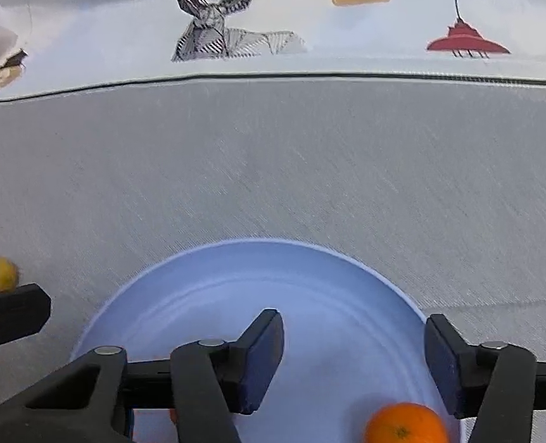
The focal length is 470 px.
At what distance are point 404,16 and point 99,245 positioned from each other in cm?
34.9

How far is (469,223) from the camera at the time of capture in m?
0.287

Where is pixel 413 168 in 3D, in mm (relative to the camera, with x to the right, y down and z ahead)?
(97, -37, 318)

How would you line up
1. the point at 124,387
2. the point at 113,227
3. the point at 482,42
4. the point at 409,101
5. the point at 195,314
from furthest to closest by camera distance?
the point at 482,42 > the point at 409,101 > the point at 113,227 > the point at 195,314 > the point at 124,387

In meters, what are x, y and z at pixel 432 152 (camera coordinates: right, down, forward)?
(0.115, -0.051, 0.326)

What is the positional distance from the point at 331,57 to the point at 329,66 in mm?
14

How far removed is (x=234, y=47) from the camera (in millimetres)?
423

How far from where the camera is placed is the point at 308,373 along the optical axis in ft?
0.781

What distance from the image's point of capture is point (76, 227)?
0.317 m

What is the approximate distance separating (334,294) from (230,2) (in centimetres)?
35.3

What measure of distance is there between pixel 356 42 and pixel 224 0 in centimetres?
15.8

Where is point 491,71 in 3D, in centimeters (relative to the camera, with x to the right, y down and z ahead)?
(19.1, -13.6, 37.4)

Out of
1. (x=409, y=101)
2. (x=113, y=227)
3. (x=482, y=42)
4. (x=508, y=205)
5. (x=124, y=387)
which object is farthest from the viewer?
(x=482, y=42)

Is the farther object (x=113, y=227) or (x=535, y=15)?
(x=535, y=15)

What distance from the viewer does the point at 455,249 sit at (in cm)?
27.7

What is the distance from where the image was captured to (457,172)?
313 millimetres

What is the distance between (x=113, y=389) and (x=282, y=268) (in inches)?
7.50

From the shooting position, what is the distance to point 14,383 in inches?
9.79

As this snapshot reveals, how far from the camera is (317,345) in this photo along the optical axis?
247 mm

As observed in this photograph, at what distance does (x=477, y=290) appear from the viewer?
10.15 inches

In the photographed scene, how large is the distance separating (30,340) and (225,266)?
138 millimetres

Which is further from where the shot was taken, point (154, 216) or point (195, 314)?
point (154, 216)
